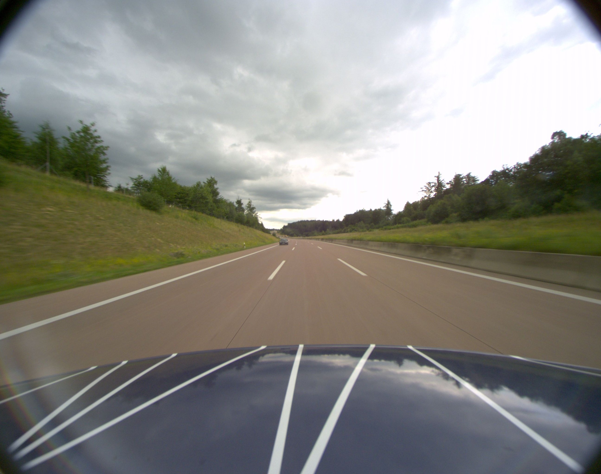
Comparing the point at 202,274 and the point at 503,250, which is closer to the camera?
the point at 503,250

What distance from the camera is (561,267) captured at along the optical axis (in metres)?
5.74

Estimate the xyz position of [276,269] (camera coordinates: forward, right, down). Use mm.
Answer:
(10973, -1280, 1545)

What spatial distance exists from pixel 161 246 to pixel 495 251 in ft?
79.1

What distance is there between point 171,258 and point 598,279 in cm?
2136

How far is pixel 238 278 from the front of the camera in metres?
8.78

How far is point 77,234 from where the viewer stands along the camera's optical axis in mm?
14777

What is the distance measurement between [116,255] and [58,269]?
5564mm

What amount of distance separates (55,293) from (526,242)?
55.1ft

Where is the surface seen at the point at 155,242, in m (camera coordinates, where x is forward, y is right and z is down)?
(20.49, -14.16, 0.29)

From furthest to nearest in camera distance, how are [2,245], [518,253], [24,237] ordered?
[24,237], [2,245], [518,253]

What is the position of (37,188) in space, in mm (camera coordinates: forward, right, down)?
(17831, -22315, -4316)

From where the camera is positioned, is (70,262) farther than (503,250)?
Yes

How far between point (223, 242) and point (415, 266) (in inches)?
1282

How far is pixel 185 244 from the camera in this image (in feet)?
80.9

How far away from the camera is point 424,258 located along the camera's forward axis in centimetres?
1202

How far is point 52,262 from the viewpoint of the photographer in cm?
1102

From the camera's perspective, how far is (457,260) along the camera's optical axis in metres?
9.63

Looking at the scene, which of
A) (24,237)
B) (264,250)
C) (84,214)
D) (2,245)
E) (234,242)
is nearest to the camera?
(2,245)

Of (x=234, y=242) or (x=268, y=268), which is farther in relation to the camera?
(x=234, y=242)

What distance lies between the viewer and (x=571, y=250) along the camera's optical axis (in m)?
5.99

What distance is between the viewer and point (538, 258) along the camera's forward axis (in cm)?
635

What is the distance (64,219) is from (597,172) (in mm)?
63704
